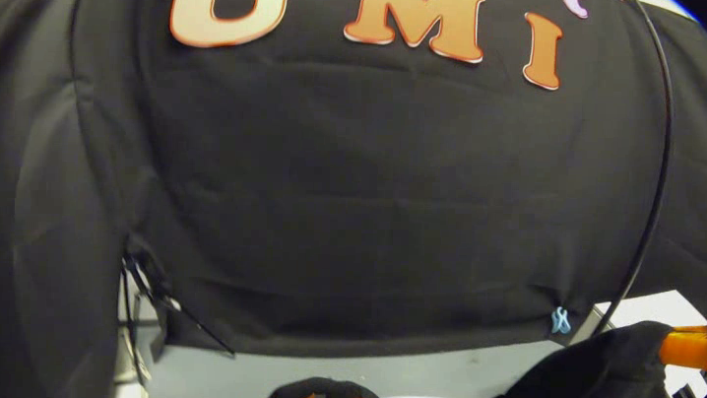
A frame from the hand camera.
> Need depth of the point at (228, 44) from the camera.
Close to 23.7 in.
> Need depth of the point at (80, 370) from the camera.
Close to 17.4 in.
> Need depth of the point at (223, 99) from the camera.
Close to 26.3 in.
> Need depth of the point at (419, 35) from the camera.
Close to 25.9 in.
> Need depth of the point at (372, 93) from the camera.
Close to 28.2 in.
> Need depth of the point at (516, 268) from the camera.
Close to 38.2 in.
